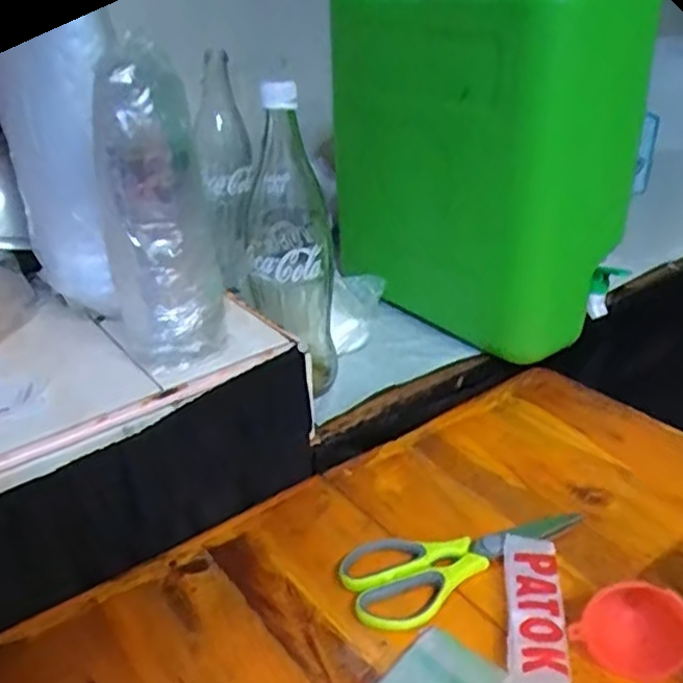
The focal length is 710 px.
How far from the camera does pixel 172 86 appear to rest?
46.4cm

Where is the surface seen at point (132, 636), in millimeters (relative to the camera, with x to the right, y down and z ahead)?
(-148, 209, 501)

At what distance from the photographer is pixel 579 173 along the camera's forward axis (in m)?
0.599

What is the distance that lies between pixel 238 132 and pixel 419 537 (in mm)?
480

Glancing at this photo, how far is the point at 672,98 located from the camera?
0.836 m

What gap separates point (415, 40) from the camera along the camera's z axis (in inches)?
28.80

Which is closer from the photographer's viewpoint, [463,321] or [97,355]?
[97,355]

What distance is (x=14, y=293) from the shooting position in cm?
61.1

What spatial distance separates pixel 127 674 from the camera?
0.480m

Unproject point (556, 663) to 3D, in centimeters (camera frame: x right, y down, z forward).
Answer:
(13.6, 20.4, 44.7)

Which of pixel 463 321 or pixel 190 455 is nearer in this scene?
pixel 190 455

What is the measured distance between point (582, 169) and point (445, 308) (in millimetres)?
215

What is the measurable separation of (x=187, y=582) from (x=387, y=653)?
160mm

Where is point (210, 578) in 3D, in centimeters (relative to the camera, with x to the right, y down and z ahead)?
(-10.0, 18.1, 54.0)

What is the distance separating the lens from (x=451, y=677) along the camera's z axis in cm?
45.0

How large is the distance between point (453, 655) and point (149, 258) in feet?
1.104

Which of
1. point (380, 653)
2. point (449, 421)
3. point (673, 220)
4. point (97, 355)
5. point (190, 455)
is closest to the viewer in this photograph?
point (380, 653)

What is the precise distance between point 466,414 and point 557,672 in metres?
0.300

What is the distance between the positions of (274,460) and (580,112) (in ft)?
1.233

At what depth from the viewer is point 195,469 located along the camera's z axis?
53.1 centimetres

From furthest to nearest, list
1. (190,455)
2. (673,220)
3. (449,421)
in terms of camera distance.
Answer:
(673,220), (449,421), (190,455)

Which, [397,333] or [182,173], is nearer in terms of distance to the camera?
[182,173]

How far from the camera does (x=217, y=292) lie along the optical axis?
0.533 m
